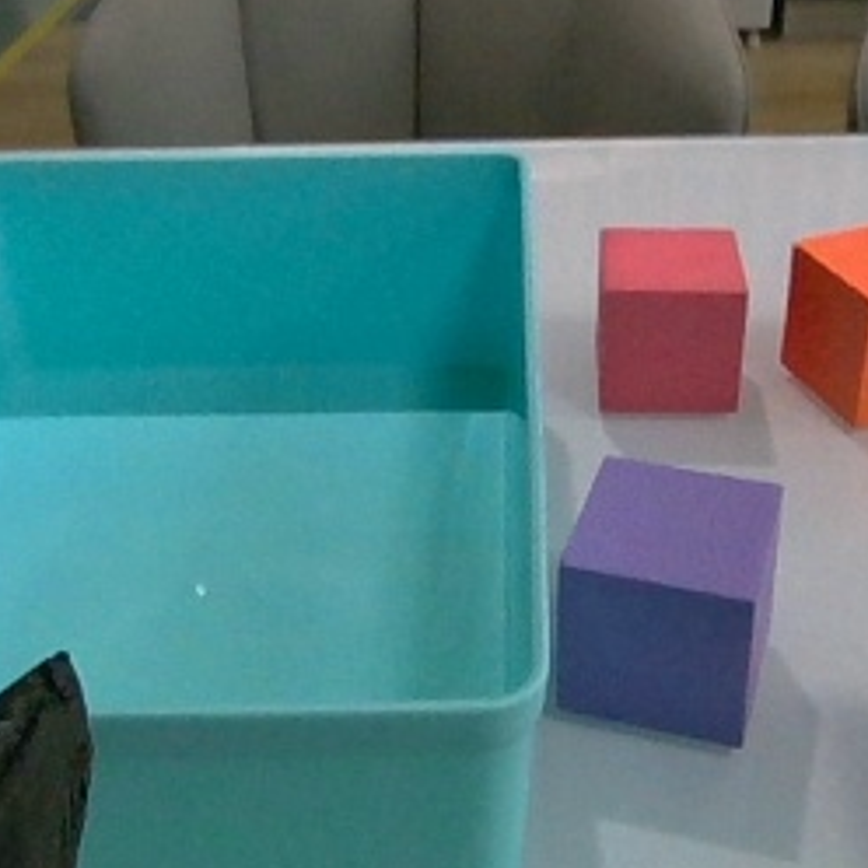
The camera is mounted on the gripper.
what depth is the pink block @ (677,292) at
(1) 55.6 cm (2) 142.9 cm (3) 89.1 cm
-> 1
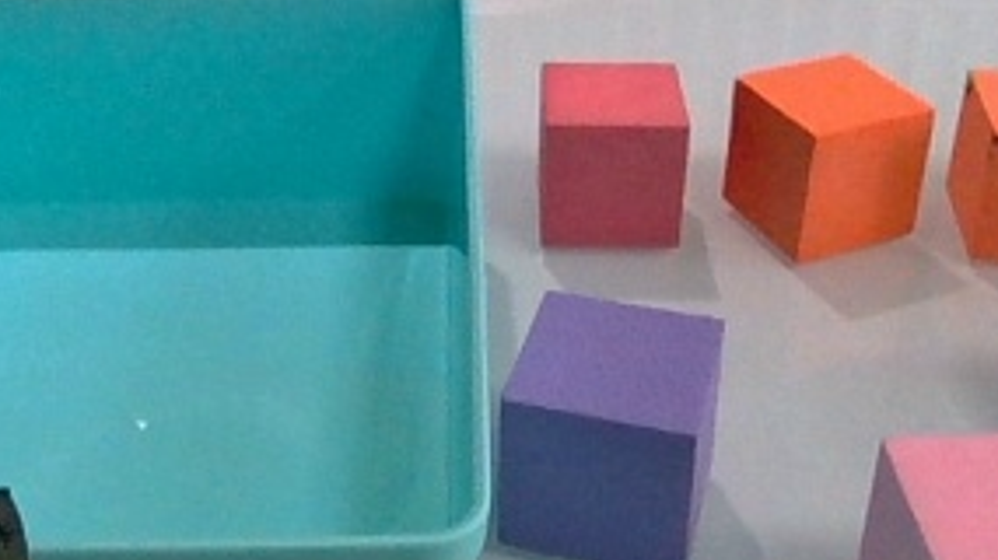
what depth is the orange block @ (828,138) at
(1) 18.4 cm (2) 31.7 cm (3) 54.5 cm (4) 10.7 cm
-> 3
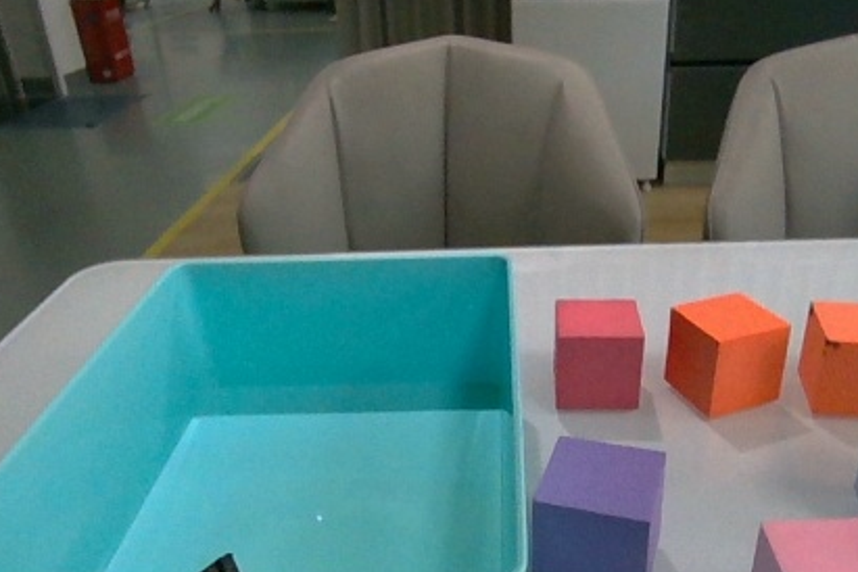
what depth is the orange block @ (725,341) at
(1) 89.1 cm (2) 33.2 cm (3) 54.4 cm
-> 3
